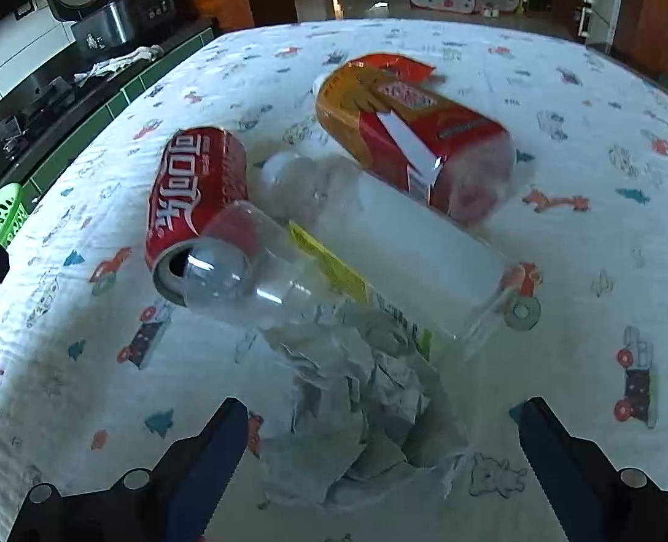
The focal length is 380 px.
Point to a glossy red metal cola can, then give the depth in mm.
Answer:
(196, 202), 179 mm

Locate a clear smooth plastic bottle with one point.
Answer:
(267,277)

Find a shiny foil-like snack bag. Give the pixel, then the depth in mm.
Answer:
[412,129], 189 mm

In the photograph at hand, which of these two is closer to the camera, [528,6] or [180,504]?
[180,504]

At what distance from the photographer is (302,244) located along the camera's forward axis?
0.617ft

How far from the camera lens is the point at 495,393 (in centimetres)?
16.0

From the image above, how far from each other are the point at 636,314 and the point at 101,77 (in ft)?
3.797

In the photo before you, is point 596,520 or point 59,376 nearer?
point 596,520

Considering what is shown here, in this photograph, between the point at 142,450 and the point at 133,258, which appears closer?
the point at 142,450

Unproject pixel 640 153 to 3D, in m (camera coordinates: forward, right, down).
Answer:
(0.251, 0.275, -0.117)

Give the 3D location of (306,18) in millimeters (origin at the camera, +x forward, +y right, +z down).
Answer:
(3278, -367, -2611)

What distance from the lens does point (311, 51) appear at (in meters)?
0.454

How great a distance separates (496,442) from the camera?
0.478 ft

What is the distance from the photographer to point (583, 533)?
0.054m

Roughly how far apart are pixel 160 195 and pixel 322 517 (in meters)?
0.180

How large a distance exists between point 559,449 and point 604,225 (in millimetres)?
199

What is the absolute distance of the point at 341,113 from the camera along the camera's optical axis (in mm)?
236

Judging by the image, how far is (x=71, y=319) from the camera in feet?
0.782

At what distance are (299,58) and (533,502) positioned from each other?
0.516 metres

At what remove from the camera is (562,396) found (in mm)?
151
